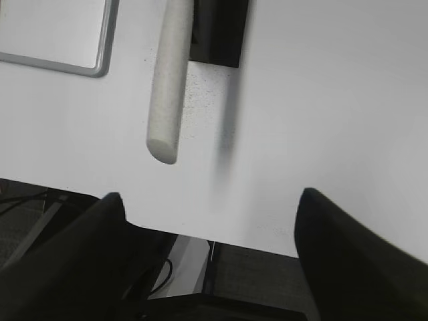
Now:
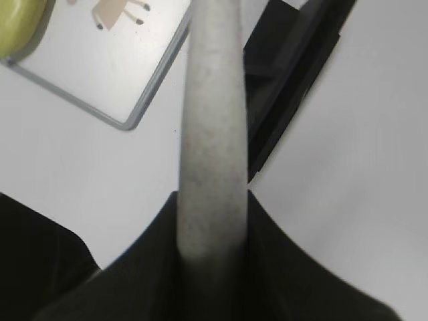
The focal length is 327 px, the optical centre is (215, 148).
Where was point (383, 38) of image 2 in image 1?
out of view
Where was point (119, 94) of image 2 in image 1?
[81, 43]
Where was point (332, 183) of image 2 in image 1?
[316, 50]
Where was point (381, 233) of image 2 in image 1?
[388, 82]
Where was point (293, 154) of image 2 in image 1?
[266, 36]
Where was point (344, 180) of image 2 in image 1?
[327, 42]
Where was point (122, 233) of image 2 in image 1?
[133, 178]
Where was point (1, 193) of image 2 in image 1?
[12, 181]
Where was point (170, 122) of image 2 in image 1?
[137, 53]
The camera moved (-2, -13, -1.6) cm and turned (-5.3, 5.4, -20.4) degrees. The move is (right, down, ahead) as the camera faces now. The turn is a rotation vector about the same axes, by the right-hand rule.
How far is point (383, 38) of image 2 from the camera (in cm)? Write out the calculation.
In image 1: out of view, so can't triangulate
Depth by eye ≈ 32.6 cm
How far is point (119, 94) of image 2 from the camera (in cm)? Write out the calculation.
In image 1: (81, 43)
Lens distortion: small
With the camera's turn undone = (81, 43) rotated by (5.3, -5.4, 20.4) degrees = (93, -46)
Parallax in y = -46 − 94 = -140 px
Pixels from centre = -46 − 148 = -194 px
Depth = (focal length × move down − pixels from centre × move ahead) ÷ parallax = (327 × (-13) − (-194) × (-1.6)) ÷ (-140) = (-4251 − 310.4) ÷ (-140) = -4561.4 ÷ (-140) = 32.6 cm
